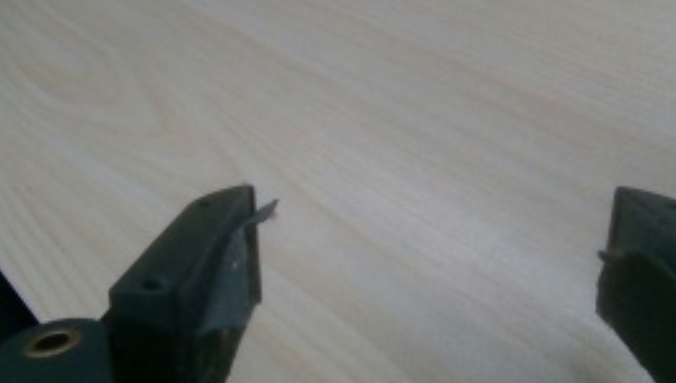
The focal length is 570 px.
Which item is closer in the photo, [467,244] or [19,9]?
[467,244]

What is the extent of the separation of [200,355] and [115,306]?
1.2 cm

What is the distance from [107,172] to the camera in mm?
187

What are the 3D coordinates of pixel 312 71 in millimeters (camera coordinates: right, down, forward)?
(-8, -40, 187)

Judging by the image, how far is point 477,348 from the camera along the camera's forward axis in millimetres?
125

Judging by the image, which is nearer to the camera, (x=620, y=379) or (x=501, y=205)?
(x=620, y=379)

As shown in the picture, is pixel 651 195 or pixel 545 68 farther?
pixel 545 68

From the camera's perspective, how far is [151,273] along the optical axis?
0.233ft

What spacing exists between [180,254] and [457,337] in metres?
0.075

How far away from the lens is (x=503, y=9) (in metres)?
0.179

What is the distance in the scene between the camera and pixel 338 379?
5.14 inches

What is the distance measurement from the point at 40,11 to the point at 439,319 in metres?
0.223

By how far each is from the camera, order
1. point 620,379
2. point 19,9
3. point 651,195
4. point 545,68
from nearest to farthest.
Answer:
point 651,195 → point 620,379 → point 545,68 → point 19,9

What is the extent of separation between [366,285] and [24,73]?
6.79 inches

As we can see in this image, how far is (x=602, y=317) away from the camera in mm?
114

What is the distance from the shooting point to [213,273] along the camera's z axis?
77 mm

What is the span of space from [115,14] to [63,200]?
0.091 metres

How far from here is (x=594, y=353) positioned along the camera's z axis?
11.7cm

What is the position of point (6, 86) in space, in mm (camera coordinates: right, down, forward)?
(-129, -41, 228)

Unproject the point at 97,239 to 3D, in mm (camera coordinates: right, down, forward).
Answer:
(-71, 14, 173)

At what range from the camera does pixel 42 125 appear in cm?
20.9

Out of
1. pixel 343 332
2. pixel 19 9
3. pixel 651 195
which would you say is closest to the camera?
pixel 651 195
